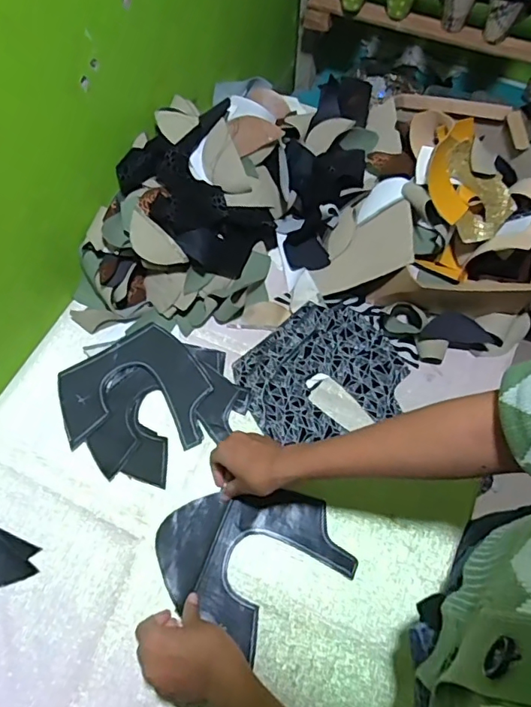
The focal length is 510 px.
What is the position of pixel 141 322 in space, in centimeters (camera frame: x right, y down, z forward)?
(-17.8, -4.7, 72.6)

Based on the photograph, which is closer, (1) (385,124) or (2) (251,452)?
(2) (251,452)

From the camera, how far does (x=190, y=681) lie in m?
0.483

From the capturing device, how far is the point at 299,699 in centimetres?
56.9

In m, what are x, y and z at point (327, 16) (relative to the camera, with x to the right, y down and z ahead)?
(0.119, -0.647, 0.929)

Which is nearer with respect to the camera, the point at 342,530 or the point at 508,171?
the point at 342,530

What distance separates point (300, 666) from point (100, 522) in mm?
271

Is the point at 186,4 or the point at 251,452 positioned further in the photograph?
the point at 186,4

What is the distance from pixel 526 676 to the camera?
0.263 m

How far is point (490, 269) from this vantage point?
0.746 m

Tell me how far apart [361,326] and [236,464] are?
271mm

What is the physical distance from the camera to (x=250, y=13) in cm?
100.8

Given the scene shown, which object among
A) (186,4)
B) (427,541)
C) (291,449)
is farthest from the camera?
(186,4)

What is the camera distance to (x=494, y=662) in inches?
11.46

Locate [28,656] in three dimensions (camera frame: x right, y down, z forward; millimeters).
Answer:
(-253, 318, 573)

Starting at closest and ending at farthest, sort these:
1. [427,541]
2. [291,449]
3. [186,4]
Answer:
[291,449], [427,541], [186,4]

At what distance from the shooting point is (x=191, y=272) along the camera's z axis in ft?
2.355

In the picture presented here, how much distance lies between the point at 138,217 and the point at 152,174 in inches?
2.96

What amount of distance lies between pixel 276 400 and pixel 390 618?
0.891 feet

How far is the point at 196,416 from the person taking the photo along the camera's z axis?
2.236 ft

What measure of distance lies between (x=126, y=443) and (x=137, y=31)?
703mm

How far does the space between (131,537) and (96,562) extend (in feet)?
0.150

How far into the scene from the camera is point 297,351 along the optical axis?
70.5cm
